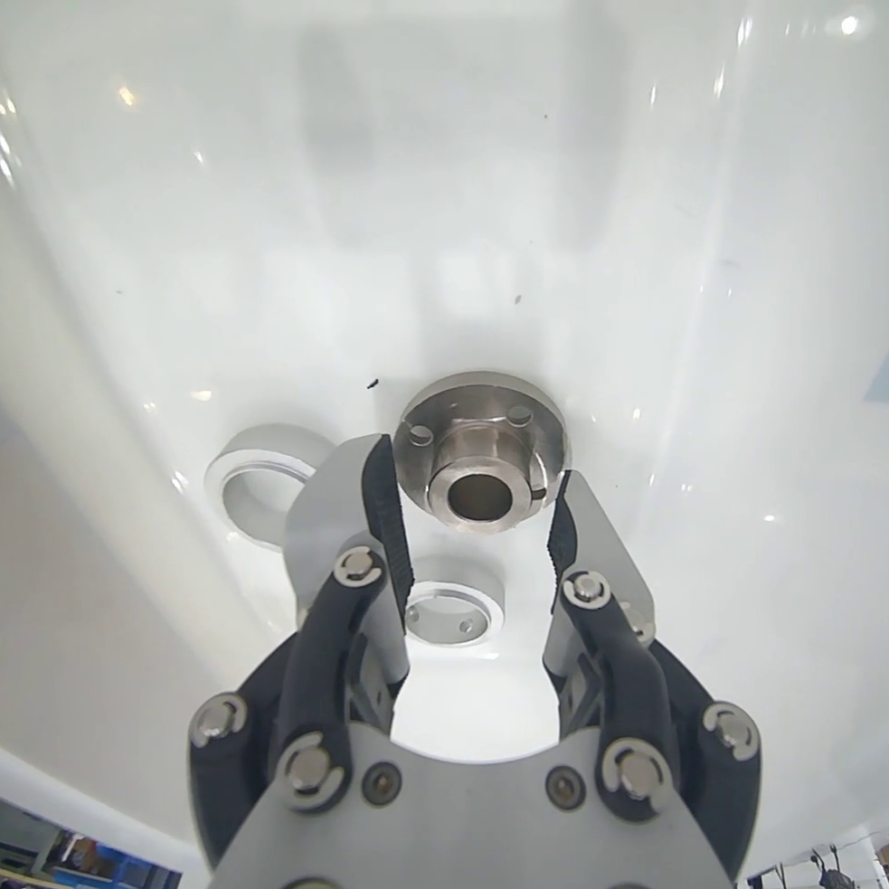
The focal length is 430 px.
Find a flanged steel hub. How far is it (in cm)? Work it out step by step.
Position in the image: (488, 441)
Edges: (465, 373), (497, 532)
Size in the image = sqrt((497 - 465)^2 + (532 - 373)^2) = 162 px
True size ≈ 4.7 cm
Distance = focal length * true size / size in the image = 430 * 4.7 / 162 = 12.5 cm
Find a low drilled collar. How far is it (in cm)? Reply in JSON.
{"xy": [450, 609], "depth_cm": 18.8}
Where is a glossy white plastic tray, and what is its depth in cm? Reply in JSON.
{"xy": [541, 179], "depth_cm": 9.6}
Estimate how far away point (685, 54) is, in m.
0.080
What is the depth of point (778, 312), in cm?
11.0
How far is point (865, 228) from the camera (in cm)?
9.6
